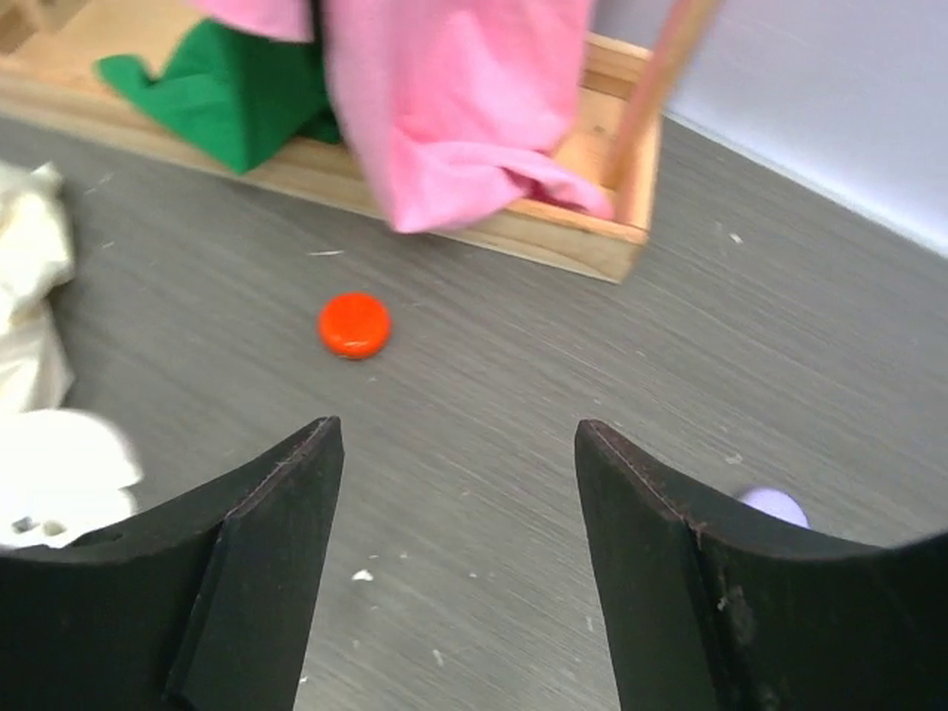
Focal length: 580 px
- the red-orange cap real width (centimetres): 5.0
